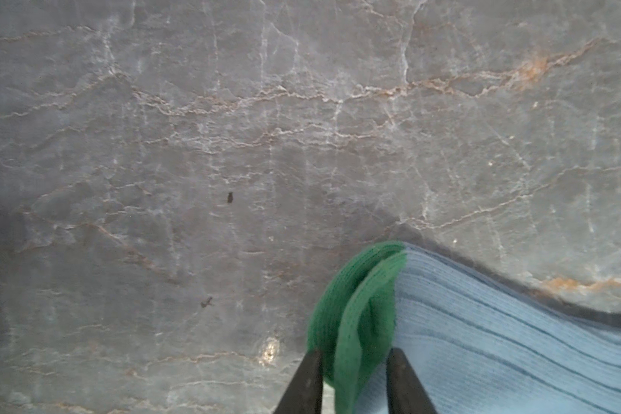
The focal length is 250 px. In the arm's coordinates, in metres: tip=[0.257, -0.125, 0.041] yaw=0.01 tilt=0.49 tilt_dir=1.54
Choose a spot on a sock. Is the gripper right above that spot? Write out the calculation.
Sock: at (531, 377)
Going straight down, the gripper lands at: (347, 331)
Offset right in the picture ≈ 0.088 m
Offset up in the picture ≈ -0.019 m
Picture right, in the arm's axes = (cos(yaw), sin(yaw)) = (cos(0.01), sin(0.01)) = (1.000, 0.010)
Picture up, in the arm's axes = (-sin(yaw), cos(yaw)) = (-0.010, 1.000)
Move = offset right · picture right + offset up · picture up = 0.088 · (1.000, 0.010) + (-0.019) · (-0.010, 1.000) = (0.088, -0.018) m
Goal = tip + move = (0.257, -0.125) + (0.088, -0.018) = (0.345, -0.143) m
Length of the move = √(0.088² + (-0.018)²) = 0.090 m
Lined up (within 0.02 m)? 0.090 ≥ 0.02, so no
